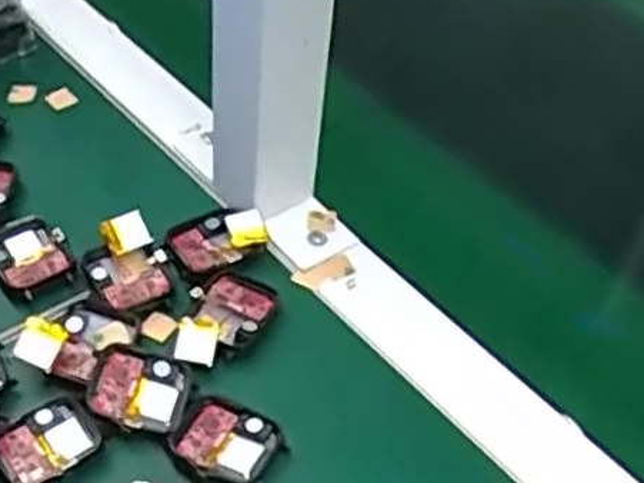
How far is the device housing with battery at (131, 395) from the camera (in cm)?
41.8
